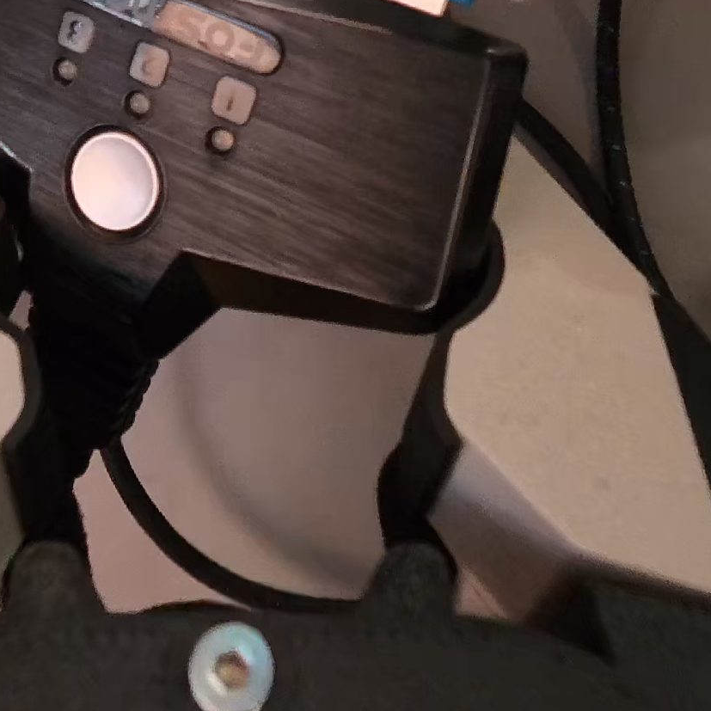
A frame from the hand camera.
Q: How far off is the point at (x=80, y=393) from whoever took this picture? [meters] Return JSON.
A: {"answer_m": 0.110}
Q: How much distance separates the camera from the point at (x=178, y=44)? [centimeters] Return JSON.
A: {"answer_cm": 8.4}
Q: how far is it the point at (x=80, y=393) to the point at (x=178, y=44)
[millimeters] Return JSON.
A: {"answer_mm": 58}
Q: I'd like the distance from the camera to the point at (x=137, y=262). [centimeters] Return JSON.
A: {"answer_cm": 9.6}
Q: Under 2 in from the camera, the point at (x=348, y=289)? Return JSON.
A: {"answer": false}
